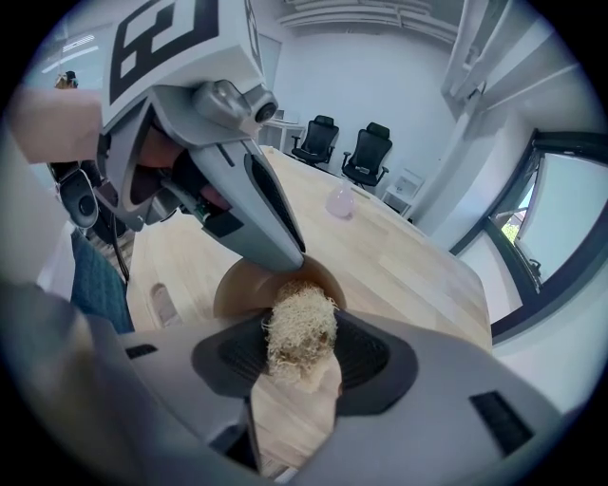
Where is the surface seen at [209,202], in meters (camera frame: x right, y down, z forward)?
(-0.051, -0.020, 0.067)

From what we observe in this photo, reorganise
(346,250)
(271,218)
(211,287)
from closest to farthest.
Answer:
(271,218)
(211,287)
(346,250)

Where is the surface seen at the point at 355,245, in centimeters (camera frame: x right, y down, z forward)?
(12.3, 1.4, 32.9)

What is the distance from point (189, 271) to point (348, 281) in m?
0.281

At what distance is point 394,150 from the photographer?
1.673 meters

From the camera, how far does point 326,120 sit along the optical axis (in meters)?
1.895

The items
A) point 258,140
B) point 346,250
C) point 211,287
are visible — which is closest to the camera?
point 211,287

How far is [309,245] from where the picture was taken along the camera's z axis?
0.974 feet

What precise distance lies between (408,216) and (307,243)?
2.044 meters

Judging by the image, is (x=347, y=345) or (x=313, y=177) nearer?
(x=347, y=345)

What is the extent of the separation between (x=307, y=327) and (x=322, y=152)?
245.6 centimetres

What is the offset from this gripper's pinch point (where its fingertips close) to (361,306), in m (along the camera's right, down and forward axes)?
(0.106, 0.062, 0.118)

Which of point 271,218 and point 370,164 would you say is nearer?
point 271,218

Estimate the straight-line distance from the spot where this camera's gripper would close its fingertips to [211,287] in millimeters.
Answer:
164

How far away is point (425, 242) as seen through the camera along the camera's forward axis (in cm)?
42.0

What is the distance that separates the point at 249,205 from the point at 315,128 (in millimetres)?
2632

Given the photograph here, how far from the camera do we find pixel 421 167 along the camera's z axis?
5.145ft

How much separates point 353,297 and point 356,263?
0.080 m

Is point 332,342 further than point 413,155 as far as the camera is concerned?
No

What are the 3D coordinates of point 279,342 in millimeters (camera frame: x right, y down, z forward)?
(-14, 57, 69)

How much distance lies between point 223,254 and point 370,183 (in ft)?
6.596

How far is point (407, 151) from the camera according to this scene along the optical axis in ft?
5.196

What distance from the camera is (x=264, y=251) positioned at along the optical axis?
8.5 cm

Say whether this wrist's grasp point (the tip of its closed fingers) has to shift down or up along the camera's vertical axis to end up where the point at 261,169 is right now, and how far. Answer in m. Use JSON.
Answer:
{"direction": "up", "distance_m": 0.108}

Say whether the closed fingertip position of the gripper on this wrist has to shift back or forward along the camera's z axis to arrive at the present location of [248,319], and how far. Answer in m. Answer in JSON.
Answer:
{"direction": "back", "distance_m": 0.036}

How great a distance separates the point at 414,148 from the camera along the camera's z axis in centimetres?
150.3

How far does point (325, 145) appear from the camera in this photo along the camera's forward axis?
2011mm
